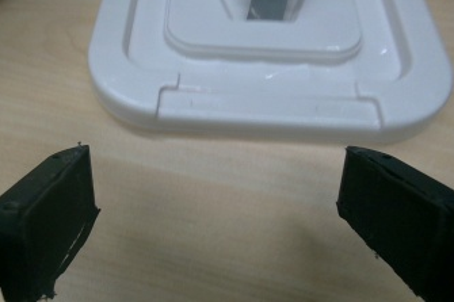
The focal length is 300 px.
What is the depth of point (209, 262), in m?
0.106
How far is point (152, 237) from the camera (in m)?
0.110
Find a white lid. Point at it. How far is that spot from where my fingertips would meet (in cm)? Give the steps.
Where the fingertips would meet: pixel (213, 156), depth ≈ 11.2 cm
White lid: pixel (270, 104), depth ≈ 12.5 cm
Forward = object depth - fingertip depth = 12.5 - 11.2 = 1.3 cm
Right of the fingertips ≈ 2.5 cm
Down from the fingertips ≈ -2.1 cm
Total distance = sqrt(forward^2 + right^2 + down^2) = sqrt(1.3^2 + 2.5^2 + (-2.1)^2) = 3.5 cm
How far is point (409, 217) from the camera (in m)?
0.062
